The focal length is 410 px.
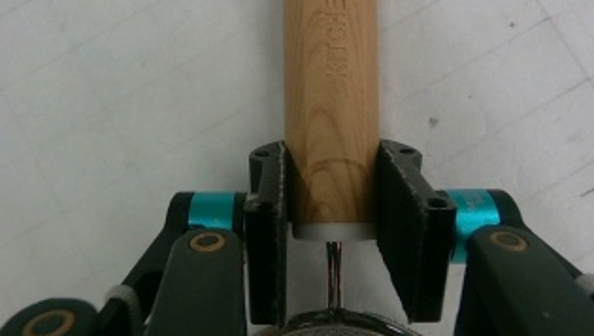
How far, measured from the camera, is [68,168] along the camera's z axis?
11.1cm

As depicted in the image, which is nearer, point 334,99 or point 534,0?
point 334,99

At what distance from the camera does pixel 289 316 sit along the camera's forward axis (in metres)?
0.098

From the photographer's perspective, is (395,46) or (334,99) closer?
(334,99)

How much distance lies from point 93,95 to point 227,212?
65 millimetres

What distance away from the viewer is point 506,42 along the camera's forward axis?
11.2 cm

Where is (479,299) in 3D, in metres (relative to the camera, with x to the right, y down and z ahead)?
(0.029, 0.021, 0.065)

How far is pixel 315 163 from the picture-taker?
85 mm

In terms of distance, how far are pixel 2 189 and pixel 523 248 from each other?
0.411 feet

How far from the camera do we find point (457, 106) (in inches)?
4.36

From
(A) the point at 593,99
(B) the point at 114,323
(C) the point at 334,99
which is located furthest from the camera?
(A) the point at 593,99

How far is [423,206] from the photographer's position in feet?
0.219

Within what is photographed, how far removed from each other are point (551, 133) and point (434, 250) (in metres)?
0.066

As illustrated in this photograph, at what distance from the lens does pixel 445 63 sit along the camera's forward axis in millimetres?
112

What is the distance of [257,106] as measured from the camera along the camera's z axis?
0.111 metres

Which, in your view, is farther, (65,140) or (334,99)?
(65,140)

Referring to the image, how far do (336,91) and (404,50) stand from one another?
3.7 centimetres

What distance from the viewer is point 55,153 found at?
11.1cm

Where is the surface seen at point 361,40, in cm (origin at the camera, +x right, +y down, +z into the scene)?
(1.4, -2.8, 8.8)

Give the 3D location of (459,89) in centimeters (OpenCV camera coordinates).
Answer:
(4.4, -2.1, 11.1)

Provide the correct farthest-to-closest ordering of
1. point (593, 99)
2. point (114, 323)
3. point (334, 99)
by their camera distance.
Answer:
point (593, 99), point (334, 99), point (114, 323)

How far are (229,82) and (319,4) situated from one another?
3.6 centimetres

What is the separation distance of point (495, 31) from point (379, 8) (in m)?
0.032
